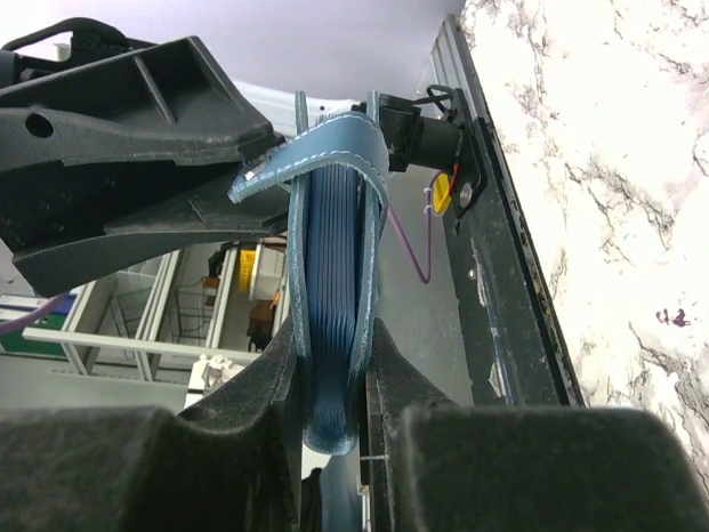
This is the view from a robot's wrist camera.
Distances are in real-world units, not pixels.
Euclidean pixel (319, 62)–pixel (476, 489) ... 0.852m
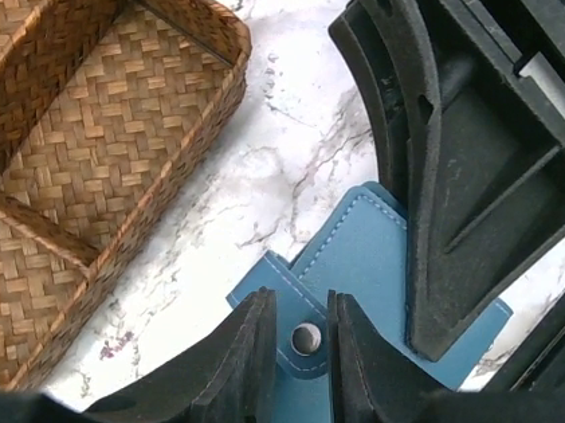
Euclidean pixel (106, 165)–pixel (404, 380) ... 0.301m
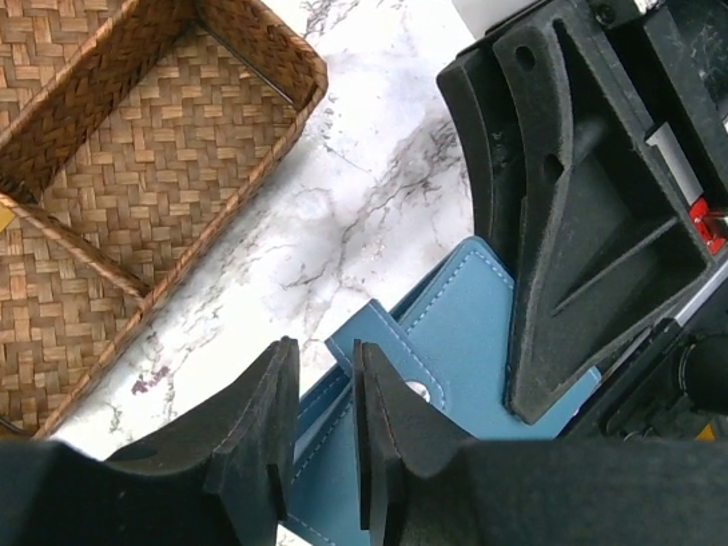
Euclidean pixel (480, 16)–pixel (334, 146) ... 0.170m
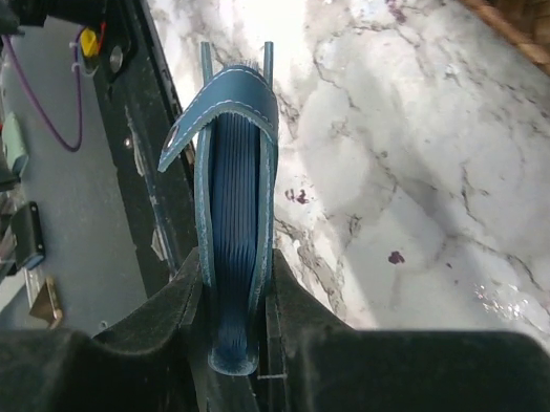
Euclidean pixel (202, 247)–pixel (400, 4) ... 0.199m
